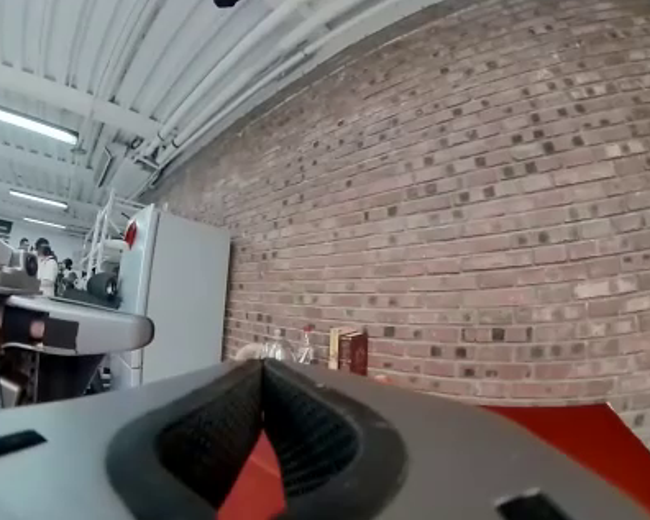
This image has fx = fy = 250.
Can you tell me which is farther away, the spot at pixel (x=202, y=174) or the spot at pixel (x=307, y=451)? Reply in plain English.
Answer:
the spot at pixel (x=202, y=174)
From the camera's point of view, is the spot at pixel (x=278, y=320) or the spot at pixel (x=122, y=192) farther away? Reply in plain English.
Answer:
The spot at pixel (x=122, y=192) is further away.
how far is it the spot at pixel (x=307, y=451) to the spot at pixel (x=202, y=174)
Reply in plain English.
Answer:
The distance is about 233 cm.
What distance separates the spot at pixel (x=92, y=256) from the spot at pixel (x=122, y=192)? Reply in plain English.
Answer:
About 144 cm, straight-line.
